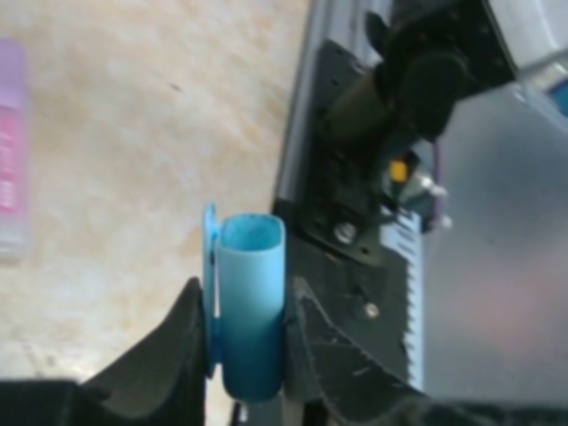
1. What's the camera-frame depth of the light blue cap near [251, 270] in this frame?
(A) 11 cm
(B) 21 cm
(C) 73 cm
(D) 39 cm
A
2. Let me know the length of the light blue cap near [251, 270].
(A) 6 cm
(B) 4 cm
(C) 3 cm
B
